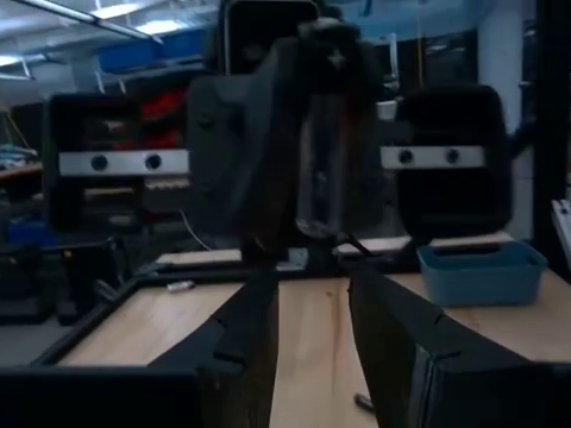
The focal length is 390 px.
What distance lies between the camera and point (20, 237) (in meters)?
2.94

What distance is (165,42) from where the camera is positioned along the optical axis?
3587 mm

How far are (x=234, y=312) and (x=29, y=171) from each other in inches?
149.11

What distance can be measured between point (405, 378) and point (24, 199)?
3.91 m

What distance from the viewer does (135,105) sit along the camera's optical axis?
153 millimetres

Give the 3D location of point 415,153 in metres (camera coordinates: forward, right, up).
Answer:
(0.163, 0.054, 0.025)

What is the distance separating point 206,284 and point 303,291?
0.20m

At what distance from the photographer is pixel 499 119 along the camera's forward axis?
0.16 metres

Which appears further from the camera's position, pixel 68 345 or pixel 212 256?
pixel 212 256

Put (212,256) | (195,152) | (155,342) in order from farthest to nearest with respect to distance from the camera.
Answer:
(212,256) > (155,342) > (195,152)

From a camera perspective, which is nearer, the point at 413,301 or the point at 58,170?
the point at 413,301

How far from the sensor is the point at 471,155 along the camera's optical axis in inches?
6.42

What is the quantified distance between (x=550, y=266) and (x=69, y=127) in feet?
2.26

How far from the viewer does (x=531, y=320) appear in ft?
1.61

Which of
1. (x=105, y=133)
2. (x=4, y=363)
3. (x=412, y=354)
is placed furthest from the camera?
(x=4, y=363)

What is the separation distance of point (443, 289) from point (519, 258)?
0.446 ft

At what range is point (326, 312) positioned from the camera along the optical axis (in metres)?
0.57

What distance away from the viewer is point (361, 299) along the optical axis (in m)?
0.09

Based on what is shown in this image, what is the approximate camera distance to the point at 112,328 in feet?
1.98

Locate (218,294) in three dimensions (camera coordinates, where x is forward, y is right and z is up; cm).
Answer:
(68.1, -12.0, -14.3)

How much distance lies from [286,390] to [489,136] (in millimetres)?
355

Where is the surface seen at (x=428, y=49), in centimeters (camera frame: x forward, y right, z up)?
(408.5, 150.3, 173.0)

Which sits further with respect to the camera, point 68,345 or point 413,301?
point 68,345
